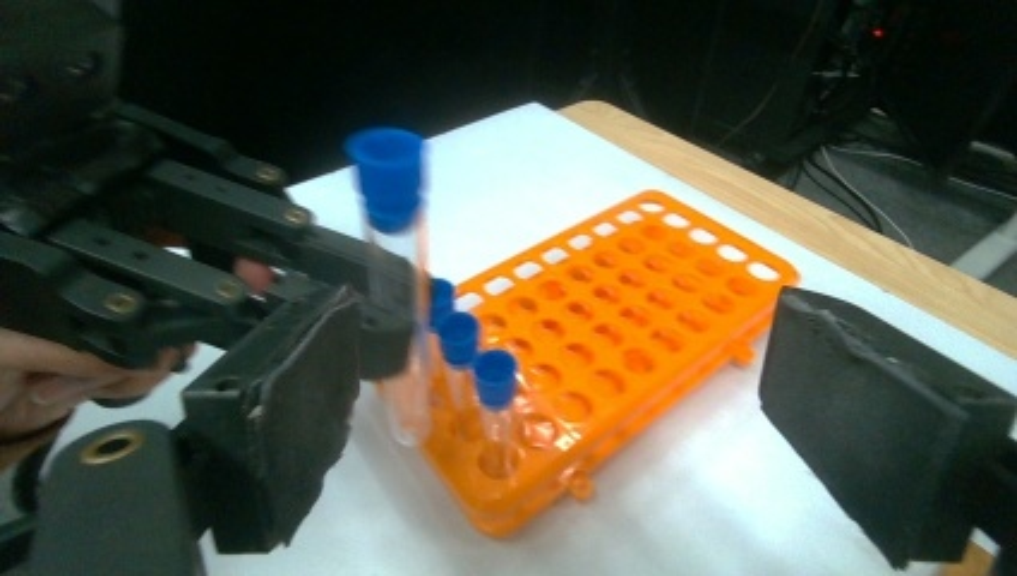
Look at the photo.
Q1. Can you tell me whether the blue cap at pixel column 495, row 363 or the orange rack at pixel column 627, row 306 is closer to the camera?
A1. the blue cap

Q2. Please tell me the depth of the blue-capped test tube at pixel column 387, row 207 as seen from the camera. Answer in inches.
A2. 4.9 inches

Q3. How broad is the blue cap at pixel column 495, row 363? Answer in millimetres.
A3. 13 millimetres

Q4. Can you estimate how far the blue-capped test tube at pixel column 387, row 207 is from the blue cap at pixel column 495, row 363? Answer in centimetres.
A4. 7.8 centimetres

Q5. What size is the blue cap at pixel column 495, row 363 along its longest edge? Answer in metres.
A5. 0.020 metres

